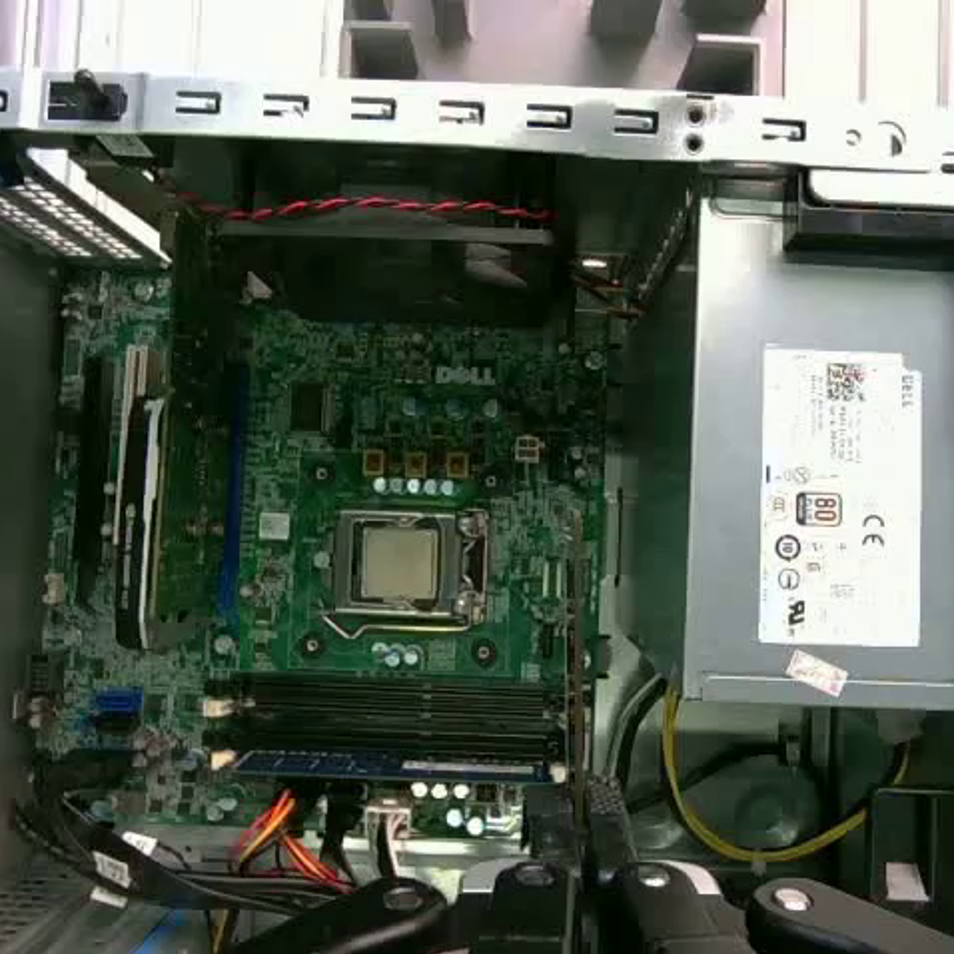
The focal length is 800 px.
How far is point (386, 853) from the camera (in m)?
0.298
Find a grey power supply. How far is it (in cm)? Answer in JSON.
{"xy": [847, 499], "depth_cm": 20.8}
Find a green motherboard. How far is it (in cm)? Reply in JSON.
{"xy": [388, 438], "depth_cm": 35.0}
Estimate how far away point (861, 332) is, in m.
0.211
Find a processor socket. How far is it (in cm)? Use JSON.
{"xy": [404, 559], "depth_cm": 34.2}
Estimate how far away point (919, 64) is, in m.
0.375
